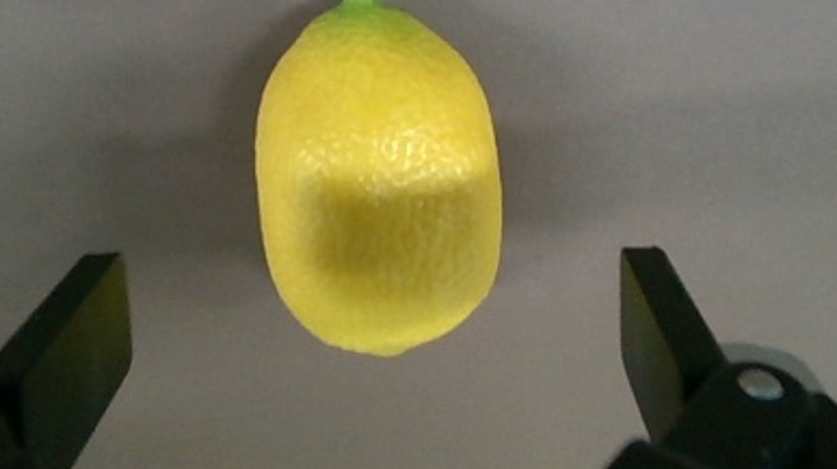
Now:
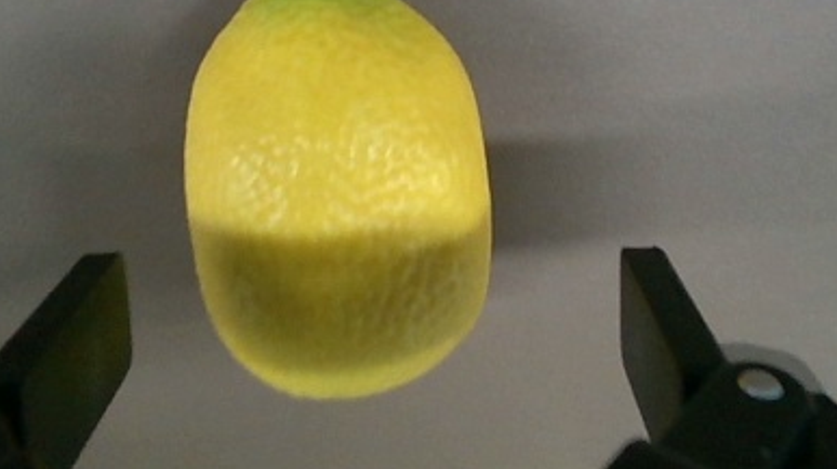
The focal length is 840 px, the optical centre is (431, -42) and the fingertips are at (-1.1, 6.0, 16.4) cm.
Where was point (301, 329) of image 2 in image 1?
[352, 286]
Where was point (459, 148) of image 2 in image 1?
[477, 146]
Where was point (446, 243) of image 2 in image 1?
[467, 220]
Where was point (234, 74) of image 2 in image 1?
[301, 85]
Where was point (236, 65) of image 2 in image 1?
[302, 78]
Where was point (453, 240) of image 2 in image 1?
[472, 219]
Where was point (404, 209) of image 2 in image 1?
[434, 192]
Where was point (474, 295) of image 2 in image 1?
[491, 257]
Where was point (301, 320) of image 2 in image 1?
[352, 279]
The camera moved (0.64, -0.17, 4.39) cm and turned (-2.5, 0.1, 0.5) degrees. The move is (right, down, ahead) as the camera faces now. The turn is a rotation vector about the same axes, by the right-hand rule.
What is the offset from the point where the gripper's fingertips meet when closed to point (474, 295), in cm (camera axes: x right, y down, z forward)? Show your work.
In image 1: (491, 257)
Lens distortion: small
With the camera's turn undone = (491, 257) rotated by (2.5, -0.1, -0.5) degrees = (491, 216)
Disparity in y = 216 - 295 = -79 px
Pixels from centre = 216 - (-42) = 258 px
Depth = (focal length * move down - pixels from centre * move ahead) / disparity = (840 * (-0.17) - 258 * 4.39) / (-79) = (-142.8 - 1132.62) / (-79) = -1275.42 / (-79) = 16.1 cm
Right of the camera = (x - centre x) * depth / focal length = (474 - 431) * 16.1 / 840 = 0.8 cm
Down from the camera = (y - centre y) * depth / focal length = (295 - (-42)) * 16.1 / 840 = 6.5 cm
Offset = (right, down, depth) - fingertips = (0.8, 6.5, 16.1) - (-1.1, 6.0, 16.4) = (1.9, 0.5, -0.3) cm
Would the fingertips close on that exact spot? yes
